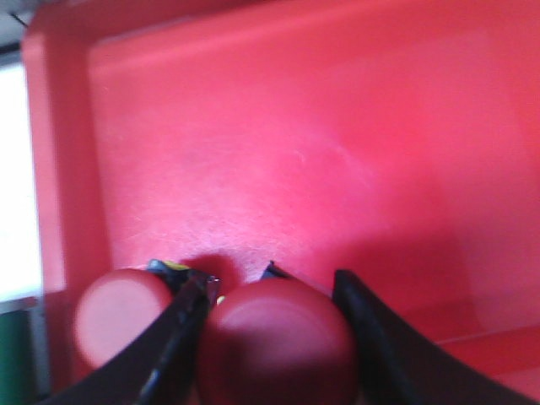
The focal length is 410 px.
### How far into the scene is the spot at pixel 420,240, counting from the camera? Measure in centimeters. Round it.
Approximately 22 centimeters

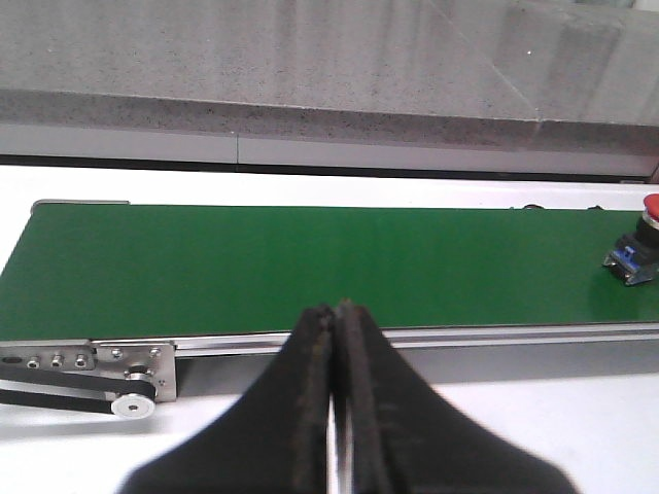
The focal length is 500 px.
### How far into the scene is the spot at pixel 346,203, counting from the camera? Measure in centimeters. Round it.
Approximately 61 centimeters

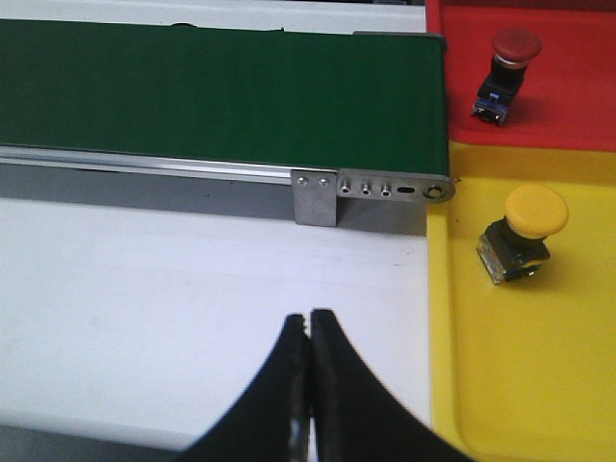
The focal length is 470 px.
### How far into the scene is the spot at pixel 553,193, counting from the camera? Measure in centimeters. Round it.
Approximately 30 centimeters

